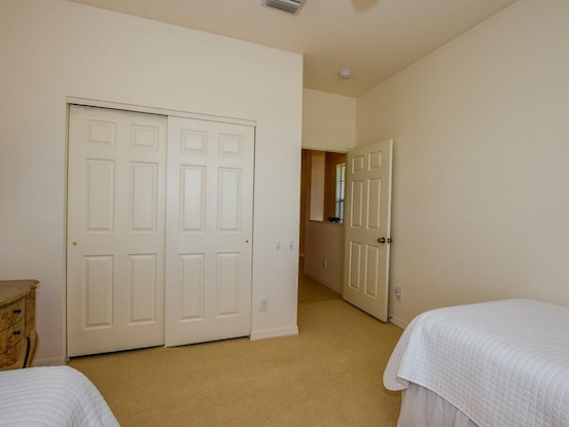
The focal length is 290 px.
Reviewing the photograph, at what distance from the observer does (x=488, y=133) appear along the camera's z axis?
2.21 meters

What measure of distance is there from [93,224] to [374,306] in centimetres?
290

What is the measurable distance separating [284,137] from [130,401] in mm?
2355

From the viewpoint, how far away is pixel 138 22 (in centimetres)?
242

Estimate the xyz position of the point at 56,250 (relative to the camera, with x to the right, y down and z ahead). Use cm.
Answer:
(-172, 28, 230)

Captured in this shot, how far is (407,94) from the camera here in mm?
3026

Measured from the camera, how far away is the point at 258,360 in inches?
95.0

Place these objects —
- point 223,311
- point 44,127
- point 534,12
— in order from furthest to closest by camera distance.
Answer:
point 223,311, point 44,127, point 534,12

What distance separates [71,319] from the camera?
7.86 ft

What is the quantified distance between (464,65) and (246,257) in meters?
2.55

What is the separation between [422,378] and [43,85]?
3.14 meters

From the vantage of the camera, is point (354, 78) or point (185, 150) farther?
point (354, 78)

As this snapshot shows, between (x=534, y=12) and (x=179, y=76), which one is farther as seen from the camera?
(x=179, y=76)

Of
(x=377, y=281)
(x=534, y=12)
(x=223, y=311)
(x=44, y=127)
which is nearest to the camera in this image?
(x=534, y=12)

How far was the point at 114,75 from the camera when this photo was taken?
2.37 m

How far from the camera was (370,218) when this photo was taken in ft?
11.2

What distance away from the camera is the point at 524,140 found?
6.46 ft

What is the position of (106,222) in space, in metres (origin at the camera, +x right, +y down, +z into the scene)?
(-1.45, 0.08, 2.47)

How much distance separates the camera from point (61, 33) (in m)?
2.26

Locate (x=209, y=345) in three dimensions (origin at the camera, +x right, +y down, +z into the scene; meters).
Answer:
(-0.67, 1.19, 2.69)

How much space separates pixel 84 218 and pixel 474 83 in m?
3.34

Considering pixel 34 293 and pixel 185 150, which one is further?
pixel 185 150

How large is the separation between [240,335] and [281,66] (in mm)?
2606
